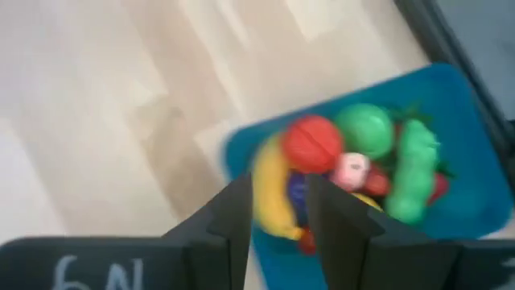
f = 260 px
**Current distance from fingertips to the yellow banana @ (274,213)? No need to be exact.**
11 cm

